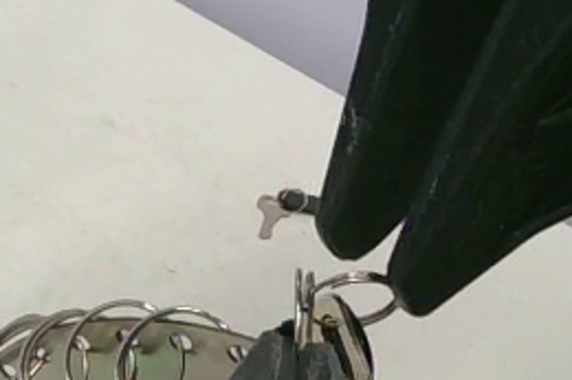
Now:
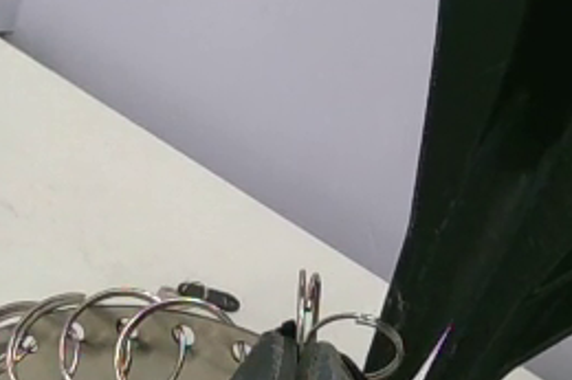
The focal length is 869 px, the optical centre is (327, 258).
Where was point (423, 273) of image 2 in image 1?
moved
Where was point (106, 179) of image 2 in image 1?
[205, 90]
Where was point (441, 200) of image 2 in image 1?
moved
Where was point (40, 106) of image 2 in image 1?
[138, 21]
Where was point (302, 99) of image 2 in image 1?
out of view
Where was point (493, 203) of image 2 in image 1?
moved
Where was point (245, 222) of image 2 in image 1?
hidden
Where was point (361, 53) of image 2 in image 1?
out of view
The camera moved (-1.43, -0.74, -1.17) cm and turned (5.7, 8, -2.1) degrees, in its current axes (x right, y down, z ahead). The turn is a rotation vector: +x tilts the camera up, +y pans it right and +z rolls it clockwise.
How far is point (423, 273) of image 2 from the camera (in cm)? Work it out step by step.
In image 1: it moved, so can't triangulate
Estimated depth ≈ 18.0 cm
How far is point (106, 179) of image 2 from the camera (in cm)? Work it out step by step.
In image 1: (205, 90)
Lens distortion: small
Without the rotation = (205, 90) rotated by (-5.7, -8, 2.1) degrees = (85, 168)
Disparity in x = 85 − 106 = -21 px
Pixels from centre = 85 − 327 = -242 px
Depth = (focal length × move right − pixels from centre × move ahead) / disparity = (869 × (-1.43) − (-242) × (-1.17)) / (-21) = (-1242.67 − 283.14) / (-21) = -1525.81 / (-21) = 72.7 cm
